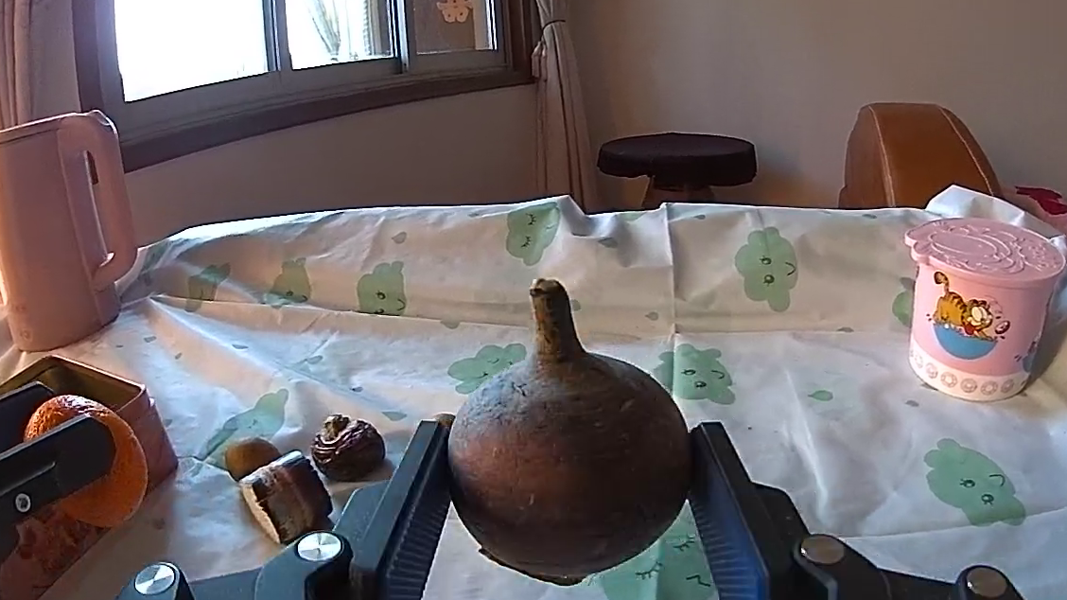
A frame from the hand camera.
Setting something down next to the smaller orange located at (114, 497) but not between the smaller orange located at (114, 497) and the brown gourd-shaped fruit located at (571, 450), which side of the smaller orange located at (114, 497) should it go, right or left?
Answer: left
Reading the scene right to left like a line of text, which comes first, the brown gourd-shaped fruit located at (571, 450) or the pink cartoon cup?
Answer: the pink cartoon cup
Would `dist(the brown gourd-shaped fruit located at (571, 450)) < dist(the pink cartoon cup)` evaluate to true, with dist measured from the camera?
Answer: yes
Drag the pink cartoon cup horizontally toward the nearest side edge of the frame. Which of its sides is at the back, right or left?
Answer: left
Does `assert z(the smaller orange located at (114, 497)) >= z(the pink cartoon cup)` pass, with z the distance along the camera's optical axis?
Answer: no
